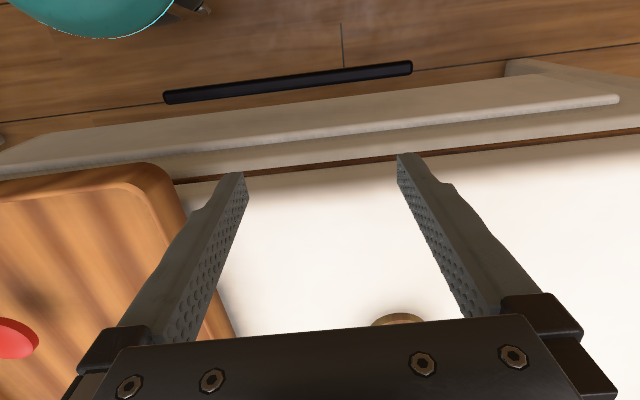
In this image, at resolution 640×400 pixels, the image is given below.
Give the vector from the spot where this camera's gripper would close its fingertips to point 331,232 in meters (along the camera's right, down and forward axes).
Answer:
(0.008, 0.037, 0.066)

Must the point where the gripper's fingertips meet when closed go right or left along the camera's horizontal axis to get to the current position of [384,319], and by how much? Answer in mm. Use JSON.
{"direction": "right", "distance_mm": 57}

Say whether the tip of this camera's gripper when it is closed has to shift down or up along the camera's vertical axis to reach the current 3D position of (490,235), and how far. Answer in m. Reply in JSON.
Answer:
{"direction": "down", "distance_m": 0.023}

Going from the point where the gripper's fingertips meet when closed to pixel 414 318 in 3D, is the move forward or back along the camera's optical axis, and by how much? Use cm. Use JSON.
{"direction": "forward", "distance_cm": 10.7}

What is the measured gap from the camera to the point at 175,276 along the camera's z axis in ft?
0.316

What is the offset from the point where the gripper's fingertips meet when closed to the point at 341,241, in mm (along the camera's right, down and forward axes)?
(16, 44, 70)

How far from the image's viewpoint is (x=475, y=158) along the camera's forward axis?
233 millimetres

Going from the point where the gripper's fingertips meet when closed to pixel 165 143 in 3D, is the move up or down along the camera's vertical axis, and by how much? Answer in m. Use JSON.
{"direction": "up", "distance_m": 0.043}

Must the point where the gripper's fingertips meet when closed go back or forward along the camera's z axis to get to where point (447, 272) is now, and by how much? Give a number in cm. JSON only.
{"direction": "back", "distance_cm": 6.7}

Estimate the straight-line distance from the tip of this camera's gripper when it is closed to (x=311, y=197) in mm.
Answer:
56

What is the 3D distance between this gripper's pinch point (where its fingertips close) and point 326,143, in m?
0.114

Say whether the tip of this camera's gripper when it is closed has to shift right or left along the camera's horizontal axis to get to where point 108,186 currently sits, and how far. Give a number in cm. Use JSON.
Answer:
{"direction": "left", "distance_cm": 11.8}

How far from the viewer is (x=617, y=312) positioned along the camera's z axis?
280 mm

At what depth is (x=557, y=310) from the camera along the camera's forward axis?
0.227ft

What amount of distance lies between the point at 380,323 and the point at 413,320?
29mm

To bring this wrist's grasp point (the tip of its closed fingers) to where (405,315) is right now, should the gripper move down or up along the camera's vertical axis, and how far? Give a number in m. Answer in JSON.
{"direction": "down", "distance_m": 0.114}

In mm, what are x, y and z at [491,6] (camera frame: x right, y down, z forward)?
(436, -492, 795)

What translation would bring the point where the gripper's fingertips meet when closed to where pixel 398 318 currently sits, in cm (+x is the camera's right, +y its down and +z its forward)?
(6.8, 11.6, 10.4)
